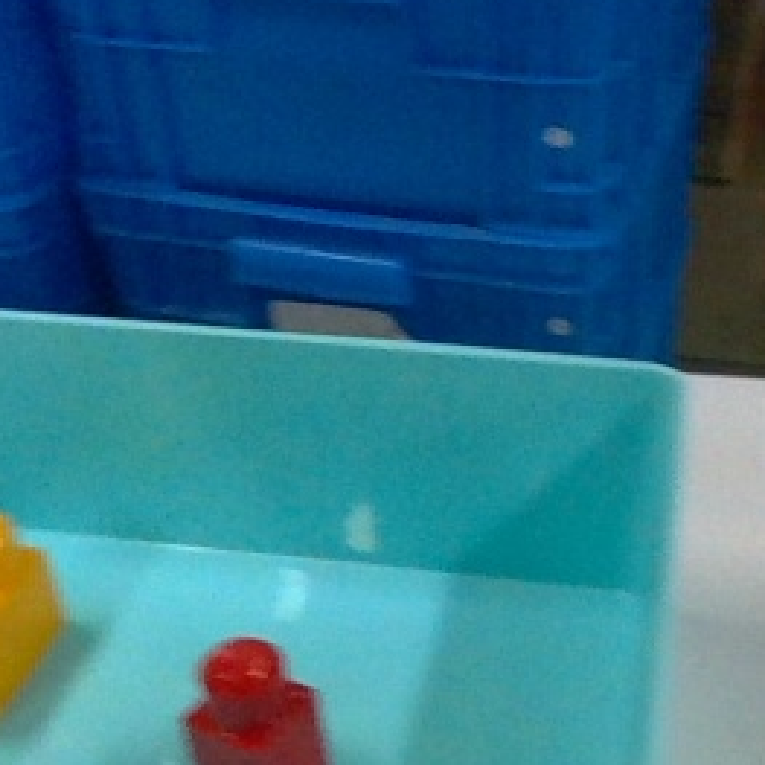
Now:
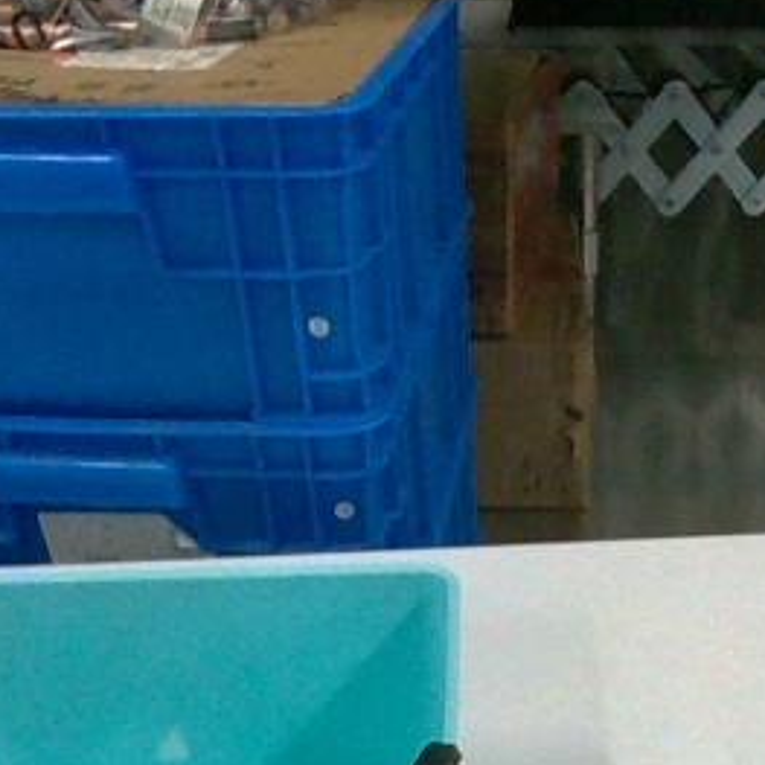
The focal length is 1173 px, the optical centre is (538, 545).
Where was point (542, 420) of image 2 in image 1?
[749, 272]
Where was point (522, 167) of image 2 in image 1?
[762, 5]
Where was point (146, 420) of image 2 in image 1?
[382, 217]
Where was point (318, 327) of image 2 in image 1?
[558, 137]
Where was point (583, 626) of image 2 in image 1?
out of view
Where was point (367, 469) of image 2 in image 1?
[586, 287]
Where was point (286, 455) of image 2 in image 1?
[511, 265]
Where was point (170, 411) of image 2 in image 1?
[405, 211]
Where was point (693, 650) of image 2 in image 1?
out of view
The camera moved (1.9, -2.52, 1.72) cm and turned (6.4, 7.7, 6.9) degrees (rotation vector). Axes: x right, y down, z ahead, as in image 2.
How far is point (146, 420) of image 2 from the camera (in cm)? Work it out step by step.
Match in image 1: (382, 217)
Lens distortion: small
Without the rotation = (382, 217) rotated by (-6.4, -7.7, -6.9) degrees = (193, 378)
Parallax in x = 193 - 146 = 47 px
Pixels from centre = 193 - 538 = -345 px
Depth = (focal length * move right - pixels from centre * move ahead) / parallax = (1173 * 1.9 - (-345) * 1.72) / 47 = (2228.7 - (-593.4)) / 47 = 2822.1 / 47 = 60.0 cm
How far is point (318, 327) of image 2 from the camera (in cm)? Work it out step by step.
Match in image 1: (558, 137)
Lens distortion: small
Without the rotation = (558, 137) rotated by (-6.4, -7.7, -6.9) degrees = (361, 286)
Parallax in x = 361 - 318 = 43 px
Pixels from centre = 361 - 538 = -177 px
Depth = (focal length * move right - pixels from centre * move ahead) / parallax = (1173 * 1.9 - (-177) * 1.72) / 43 = (2228.7 - (-304.44)) / 43 = 2533.14 / 43 = 58.9 cm
